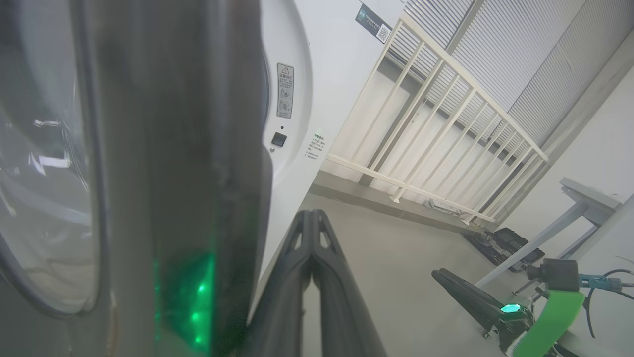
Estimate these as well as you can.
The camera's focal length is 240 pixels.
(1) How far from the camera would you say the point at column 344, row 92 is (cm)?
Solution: 38.4 centimeters
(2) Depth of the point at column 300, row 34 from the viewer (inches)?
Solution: 13.3 inches
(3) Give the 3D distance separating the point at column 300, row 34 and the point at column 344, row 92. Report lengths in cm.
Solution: 10.5 centimeters
